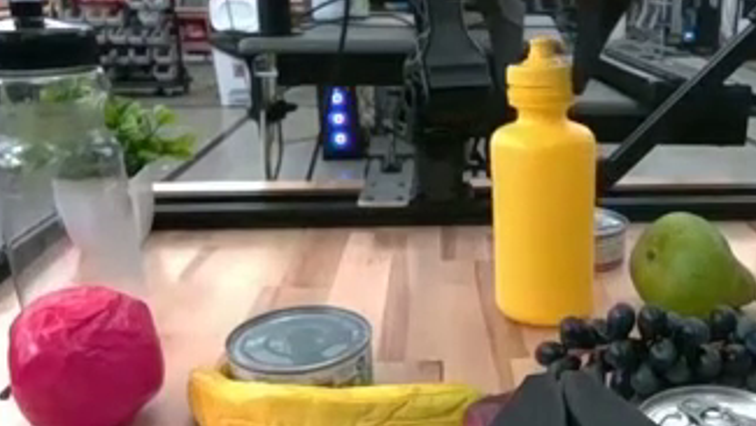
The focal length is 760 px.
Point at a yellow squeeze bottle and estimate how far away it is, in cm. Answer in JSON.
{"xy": [540, 145], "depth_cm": 49.4}
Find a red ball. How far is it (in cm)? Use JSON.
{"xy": [84, 341], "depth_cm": 38.0}
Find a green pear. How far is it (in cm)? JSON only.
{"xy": [689, 275], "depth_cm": 52.5}
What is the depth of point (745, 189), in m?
0.81
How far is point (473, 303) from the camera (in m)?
0.58
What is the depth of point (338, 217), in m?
0.75
